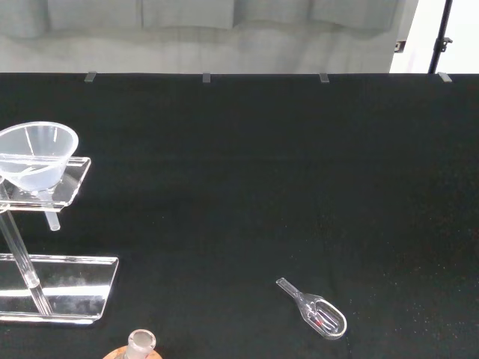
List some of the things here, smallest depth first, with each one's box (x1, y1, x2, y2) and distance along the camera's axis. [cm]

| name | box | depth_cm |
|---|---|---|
| clear plastic funnel | [0, 122, 79, 191] | 48.7 |
| clear plastic scoop | [276, 277, 347, 340] | 57.1 |
| clear acrylic stand | [0, 157, 118, 325] | 59.2 |
| black metal pole | [428, 0, 453, 74] | 144.6 |

